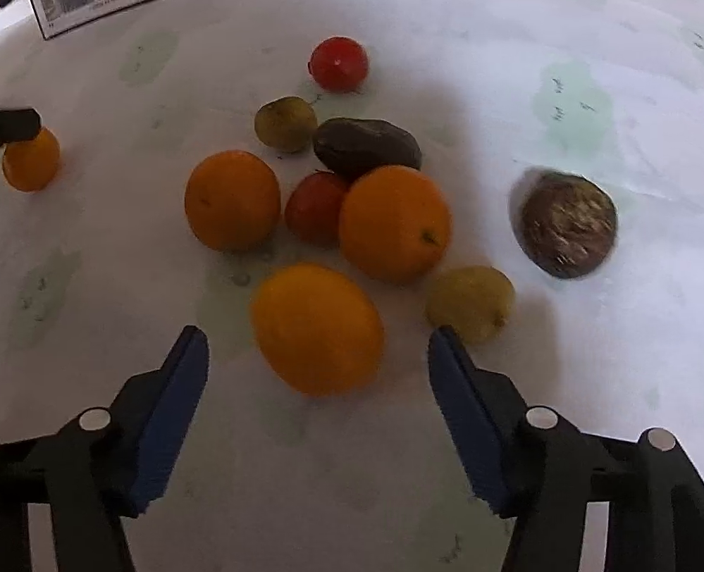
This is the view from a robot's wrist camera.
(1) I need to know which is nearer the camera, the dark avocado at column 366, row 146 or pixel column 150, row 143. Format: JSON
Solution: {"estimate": "dark avocado at column 366, row 146"}
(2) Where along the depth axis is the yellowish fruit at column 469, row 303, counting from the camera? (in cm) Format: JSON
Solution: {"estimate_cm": 13.0}
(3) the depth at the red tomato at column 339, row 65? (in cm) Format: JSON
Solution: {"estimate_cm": 18.9}
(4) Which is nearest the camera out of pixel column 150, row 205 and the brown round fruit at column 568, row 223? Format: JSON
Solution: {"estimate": "brown round fruit at column 568, row 223"}
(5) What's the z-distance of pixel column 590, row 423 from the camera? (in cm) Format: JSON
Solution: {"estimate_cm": 12.6}
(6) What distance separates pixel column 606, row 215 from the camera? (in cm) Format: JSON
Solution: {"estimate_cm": 13.5}
